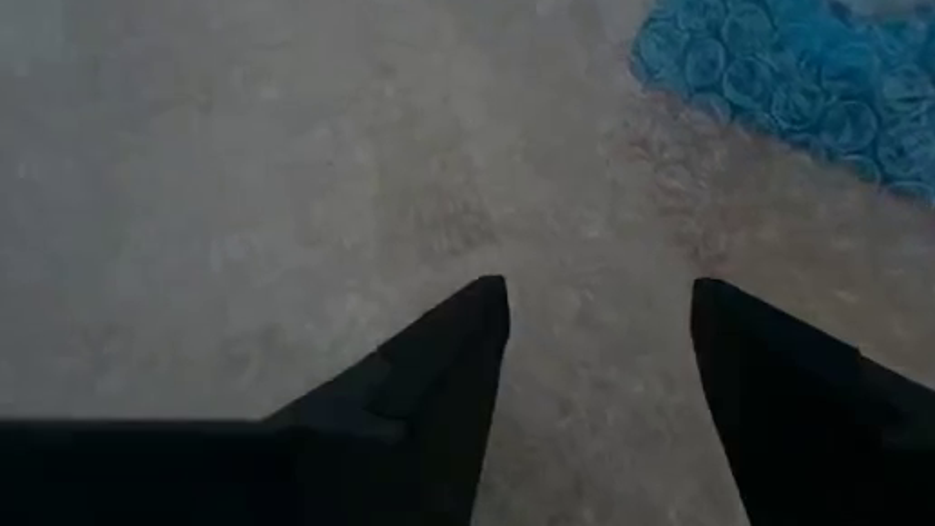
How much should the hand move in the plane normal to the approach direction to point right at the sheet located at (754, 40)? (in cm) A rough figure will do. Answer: 4 centimetres to the right, then 4 centimetres up
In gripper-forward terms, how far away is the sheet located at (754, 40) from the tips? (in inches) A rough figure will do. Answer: approximately 2 inches
